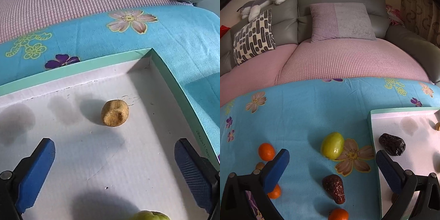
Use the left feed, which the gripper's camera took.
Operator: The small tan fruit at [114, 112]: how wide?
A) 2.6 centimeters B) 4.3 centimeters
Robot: A
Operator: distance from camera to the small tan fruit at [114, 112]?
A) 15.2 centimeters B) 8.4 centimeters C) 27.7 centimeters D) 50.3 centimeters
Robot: A
